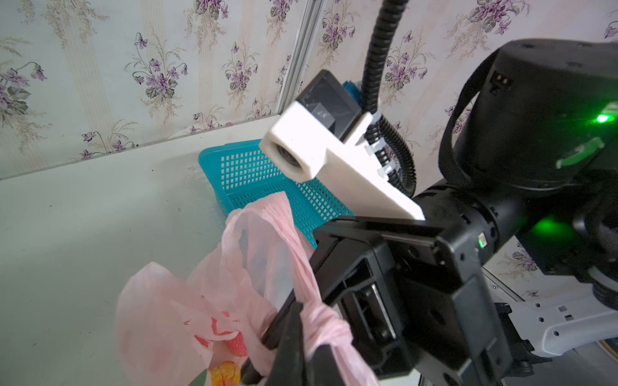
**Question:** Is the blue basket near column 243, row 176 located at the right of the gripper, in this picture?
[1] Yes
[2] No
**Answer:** [2]

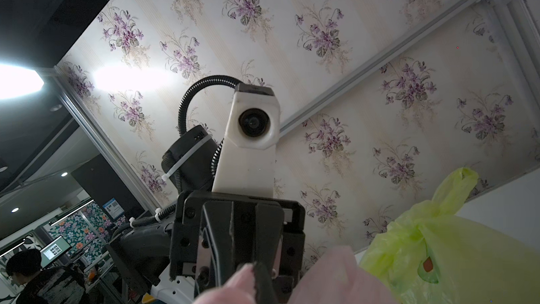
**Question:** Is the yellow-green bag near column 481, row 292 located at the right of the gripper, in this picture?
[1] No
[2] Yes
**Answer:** [2]

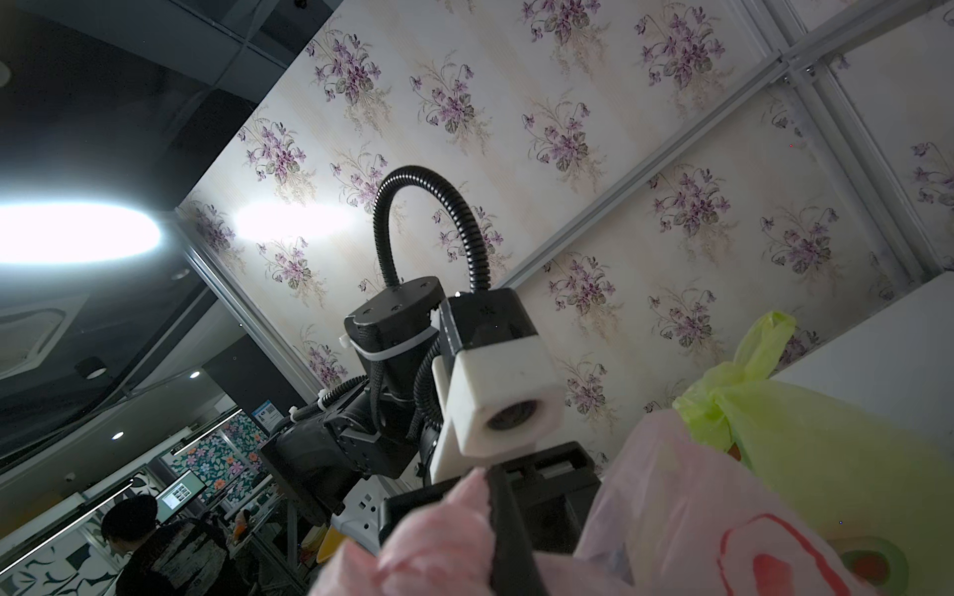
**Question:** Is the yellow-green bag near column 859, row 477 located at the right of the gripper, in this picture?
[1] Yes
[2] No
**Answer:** [1]

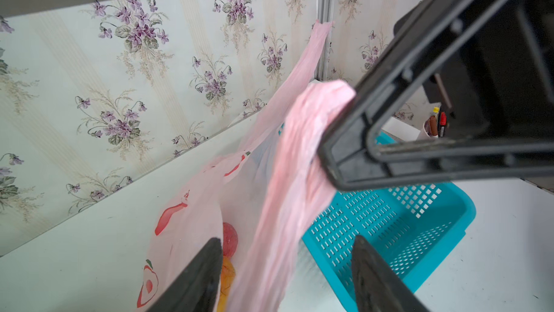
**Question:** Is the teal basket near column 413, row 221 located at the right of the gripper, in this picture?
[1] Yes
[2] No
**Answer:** [1]

